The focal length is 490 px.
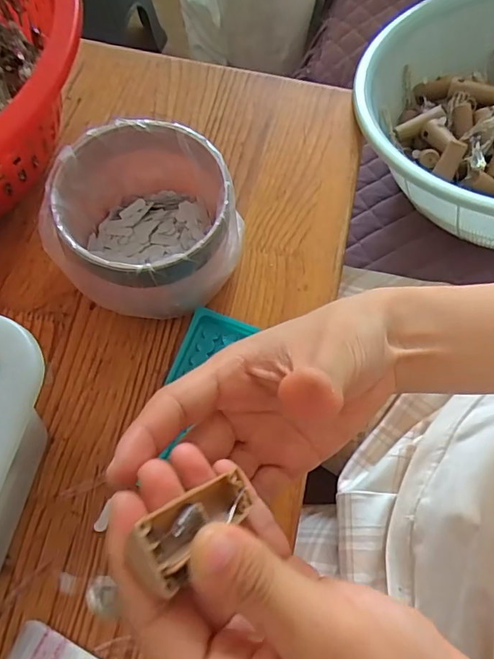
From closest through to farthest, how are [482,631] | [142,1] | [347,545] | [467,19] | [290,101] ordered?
1. [482,631]
2. [347,545]
3. [290,101]
4. [467,19]
5. [142,1]

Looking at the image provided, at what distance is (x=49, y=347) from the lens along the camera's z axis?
1.174ft

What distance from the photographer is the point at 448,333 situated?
240mm

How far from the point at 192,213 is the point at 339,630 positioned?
0.299 meters

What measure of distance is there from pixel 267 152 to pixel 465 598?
361mm

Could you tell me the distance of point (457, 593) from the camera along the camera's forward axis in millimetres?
278

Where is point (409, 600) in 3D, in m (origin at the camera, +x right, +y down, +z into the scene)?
(0.107, 0.178, 0.318)

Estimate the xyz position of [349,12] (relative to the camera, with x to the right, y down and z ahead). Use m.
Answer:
(0.137, -0.424, 0.648)

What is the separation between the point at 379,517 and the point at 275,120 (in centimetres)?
34.2

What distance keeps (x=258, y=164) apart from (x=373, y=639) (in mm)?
372

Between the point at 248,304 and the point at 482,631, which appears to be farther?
the point at 248,304

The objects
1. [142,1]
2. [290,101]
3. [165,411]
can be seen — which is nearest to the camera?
[165,411]

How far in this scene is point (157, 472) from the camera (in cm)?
16.1

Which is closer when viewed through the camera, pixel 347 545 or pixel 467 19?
pixel 347 545

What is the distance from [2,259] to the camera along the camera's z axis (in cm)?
37.8

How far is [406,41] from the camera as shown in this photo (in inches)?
19.53

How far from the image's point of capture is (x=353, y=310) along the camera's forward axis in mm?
214

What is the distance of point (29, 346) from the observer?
231 mm

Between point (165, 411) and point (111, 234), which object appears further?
point (111, 234)

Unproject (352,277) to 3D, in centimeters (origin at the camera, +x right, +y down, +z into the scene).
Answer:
(9.4, -4.6, 43.3)

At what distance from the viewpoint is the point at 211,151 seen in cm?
32.4

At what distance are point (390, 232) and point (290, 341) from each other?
0.361 metres

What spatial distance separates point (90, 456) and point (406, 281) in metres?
0.311
